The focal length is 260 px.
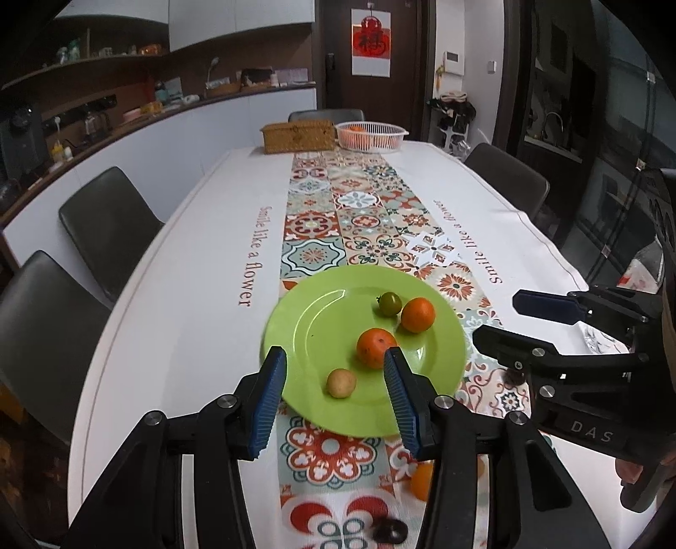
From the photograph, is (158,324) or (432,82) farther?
(432,82)

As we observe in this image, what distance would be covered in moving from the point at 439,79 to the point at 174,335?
2.436 m

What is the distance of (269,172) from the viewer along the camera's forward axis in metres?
0.680

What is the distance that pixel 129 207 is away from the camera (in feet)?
2.401

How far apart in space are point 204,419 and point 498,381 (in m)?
0.295

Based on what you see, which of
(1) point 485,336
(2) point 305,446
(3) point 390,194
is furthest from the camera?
(3) point 390,194

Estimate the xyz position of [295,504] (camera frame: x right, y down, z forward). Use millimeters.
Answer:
(-34, 189, 165)

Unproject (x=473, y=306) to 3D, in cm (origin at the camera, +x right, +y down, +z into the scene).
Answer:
(19.1, 2.7, 32.2)

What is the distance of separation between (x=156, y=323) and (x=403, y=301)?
0.341m

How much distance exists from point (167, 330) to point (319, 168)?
58.6 centimetres

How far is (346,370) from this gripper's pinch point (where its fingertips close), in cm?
11.4

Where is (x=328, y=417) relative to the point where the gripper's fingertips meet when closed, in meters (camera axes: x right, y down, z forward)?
(-0.006, 0.081, 0.080)

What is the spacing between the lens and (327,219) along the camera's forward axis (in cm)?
47.8

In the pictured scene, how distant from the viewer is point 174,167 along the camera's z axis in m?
1.218

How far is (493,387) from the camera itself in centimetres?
23.7

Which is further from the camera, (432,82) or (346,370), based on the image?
(432,82)

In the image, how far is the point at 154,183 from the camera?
102.8 centimetres

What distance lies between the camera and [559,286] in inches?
13.67

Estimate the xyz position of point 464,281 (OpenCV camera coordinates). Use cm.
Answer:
(19.5, -0.8, 35.6)

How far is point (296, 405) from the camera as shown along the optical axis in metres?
0.216

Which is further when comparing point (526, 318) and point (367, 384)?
point (526, 318)

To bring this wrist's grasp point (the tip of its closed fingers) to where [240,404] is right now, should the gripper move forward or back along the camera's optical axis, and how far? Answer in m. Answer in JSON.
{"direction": "back", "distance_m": 0.051}

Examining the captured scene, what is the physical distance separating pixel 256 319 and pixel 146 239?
2.761 feet

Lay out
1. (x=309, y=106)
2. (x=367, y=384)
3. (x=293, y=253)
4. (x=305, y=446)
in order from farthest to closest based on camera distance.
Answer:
(x=309, y=106) > (x=293, y=253) > (x=367, y=384) > (x=305, y=446)

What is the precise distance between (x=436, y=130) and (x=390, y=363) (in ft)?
7.669

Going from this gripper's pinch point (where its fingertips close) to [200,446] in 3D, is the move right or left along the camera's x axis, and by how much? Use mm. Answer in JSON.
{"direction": "left", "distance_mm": 39}

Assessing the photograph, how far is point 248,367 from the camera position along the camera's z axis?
26.5 centimetres
